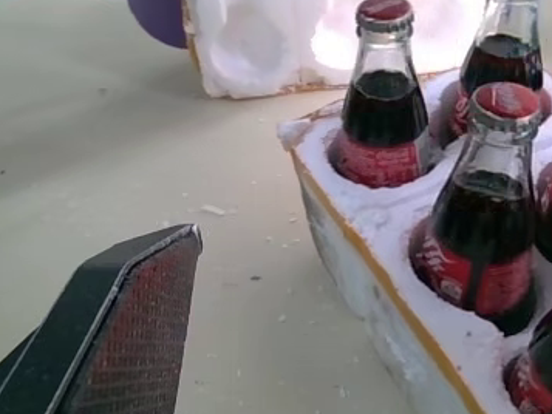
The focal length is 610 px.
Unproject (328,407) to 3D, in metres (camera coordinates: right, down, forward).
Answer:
(0.030, 0.111, 0.337)

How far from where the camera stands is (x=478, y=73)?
326 millimetres

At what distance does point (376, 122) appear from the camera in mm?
301

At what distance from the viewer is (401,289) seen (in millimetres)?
266

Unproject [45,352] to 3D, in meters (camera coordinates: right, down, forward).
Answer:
(-0.024, 0.015, 0.066)

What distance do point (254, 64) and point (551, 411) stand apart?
1.246 feet

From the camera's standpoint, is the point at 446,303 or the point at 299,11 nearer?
the point at 446,303

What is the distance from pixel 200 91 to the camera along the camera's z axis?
0.578 metres

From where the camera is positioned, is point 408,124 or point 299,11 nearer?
point 408,124

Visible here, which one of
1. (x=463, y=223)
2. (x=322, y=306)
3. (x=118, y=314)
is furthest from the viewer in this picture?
(x=322, y=306)

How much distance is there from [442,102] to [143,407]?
29.9 centimetres

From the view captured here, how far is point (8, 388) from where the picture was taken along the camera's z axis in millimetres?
62

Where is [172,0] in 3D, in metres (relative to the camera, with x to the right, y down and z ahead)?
(-0.083, -0.168, 0.502)

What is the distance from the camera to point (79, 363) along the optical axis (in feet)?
0.210

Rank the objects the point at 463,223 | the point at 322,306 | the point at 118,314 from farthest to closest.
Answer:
the point at 322,306
the point at 463,223
the point at 118,314

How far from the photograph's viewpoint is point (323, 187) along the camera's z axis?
1.028ft

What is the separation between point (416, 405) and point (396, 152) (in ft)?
0.438

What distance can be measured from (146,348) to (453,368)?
0.187 m

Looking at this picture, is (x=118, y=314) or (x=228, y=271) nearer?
(x=118, y=314)

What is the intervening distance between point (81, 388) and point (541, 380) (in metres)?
0.193

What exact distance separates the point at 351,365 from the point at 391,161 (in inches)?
4.88

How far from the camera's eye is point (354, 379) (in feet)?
1.134

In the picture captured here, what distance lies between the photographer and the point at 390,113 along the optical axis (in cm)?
29.8
